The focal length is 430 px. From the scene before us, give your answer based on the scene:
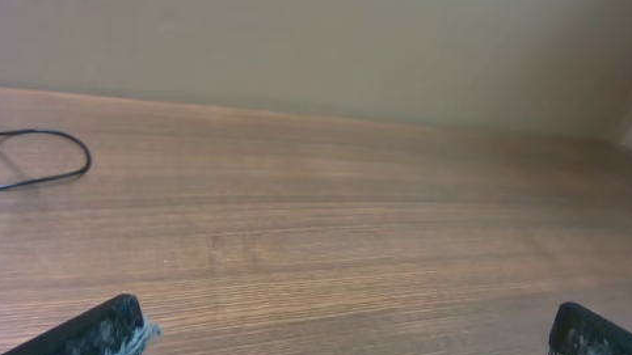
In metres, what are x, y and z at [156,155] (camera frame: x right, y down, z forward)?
(-0.174, -0.025, 0.485)

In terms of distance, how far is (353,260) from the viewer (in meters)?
0.404

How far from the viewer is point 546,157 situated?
0.741 metres

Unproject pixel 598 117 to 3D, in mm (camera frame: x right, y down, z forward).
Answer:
(610, -130, 860)

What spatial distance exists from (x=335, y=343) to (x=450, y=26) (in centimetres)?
53.7

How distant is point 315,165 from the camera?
0.539 m

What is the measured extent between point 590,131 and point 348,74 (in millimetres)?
599

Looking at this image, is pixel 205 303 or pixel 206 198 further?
pixel 206 198

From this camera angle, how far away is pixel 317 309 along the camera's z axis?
13.62 inches

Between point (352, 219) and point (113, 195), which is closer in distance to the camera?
point (113, 195)

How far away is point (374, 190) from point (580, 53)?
1.800 ft

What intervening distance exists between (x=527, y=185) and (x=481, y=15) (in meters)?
0.284

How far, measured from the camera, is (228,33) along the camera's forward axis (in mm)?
584

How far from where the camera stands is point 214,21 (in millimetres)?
570

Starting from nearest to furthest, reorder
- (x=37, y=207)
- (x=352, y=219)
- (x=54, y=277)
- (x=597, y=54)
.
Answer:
(x=54, y=277)
(x=37, y=207)
(x=352, y=219)
(x=597, y=54)

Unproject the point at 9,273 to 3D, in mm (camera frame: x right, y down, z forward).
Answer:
(-216, 68, 321)

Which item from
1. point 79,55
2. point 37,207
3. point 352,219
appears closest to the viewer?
point 37,207

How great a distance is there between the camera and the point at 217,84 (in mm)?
620

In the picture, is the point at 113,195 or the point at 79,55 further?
the point at 79,55

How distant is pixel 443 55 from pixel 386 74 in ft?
0.343

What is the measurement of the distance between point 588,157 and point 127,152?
80.2 cm

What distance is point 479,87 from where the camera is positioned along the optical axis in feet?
2.430

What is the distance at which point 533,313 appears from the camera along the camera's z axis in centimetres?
39.0
